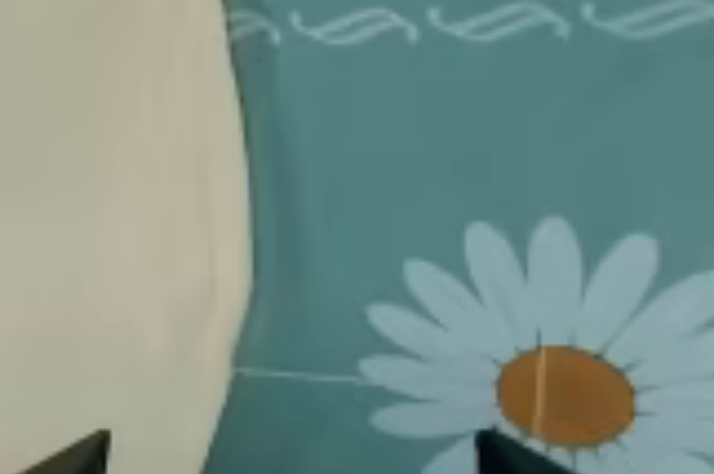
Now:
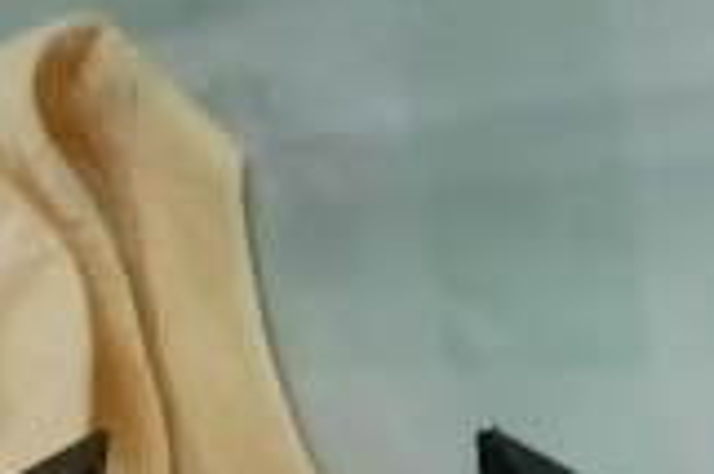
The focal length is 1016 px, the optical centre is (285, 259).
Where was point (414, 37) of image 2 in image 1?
out of view
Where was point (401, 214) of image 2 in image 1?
out of view
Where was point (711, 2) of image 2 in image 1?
out of view
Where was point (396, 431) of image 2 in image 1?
out of view
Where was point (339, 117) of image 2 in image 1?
out of view
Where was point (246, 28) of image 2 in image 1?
out of view
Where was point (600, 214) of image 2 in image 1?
out of view
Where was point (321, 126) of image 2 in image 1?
out of view
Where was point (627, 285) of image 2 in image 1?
out of view
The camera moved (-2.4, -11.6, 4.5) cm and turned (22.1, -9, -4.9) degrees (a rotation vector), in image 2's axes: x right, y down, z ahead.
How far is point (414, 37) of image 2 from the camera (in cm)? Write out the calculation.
Match in image 1: out of view, so can't triangulate
Estimated depth ≈ 20.4 cm
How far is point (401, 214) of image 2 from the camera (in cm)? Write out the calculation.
Match in image 1: out of view, so can't triangulate
Estimated depth ≈ 21.2 cm
